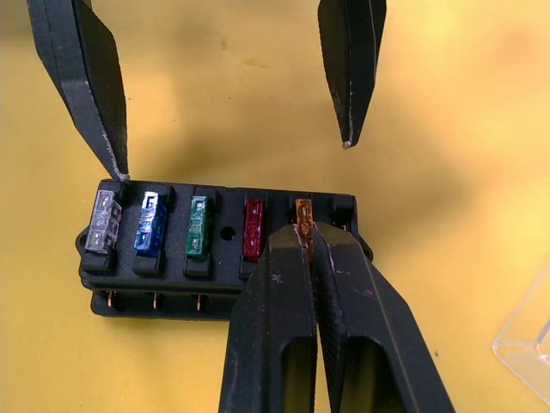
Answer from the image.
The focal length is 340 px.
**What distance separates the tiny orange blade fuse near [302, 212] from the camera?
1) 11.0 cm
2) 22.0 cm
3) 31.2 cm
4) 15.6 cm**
1)

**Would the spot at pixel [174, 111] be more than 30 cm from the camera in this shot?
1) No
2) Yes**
1)

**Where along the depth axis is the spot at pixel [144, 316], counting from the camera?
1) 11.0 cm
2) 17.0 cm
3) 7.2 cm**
1)

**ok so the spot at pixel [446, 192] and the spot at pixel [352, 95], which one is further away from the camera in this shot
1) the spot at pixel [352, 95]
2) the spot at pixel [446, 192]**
2)

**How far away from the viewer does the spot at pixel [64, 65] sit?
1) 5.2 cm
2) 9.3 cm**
2)

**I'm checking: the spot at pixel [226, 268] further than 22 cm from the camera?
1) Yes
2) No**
2)

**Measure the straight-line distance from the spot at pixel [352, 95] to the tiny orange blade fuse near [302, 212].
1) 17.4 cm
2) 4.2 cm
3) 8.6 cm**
2)

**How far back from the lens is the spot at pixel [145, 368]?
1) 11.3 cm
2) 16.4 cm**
1)

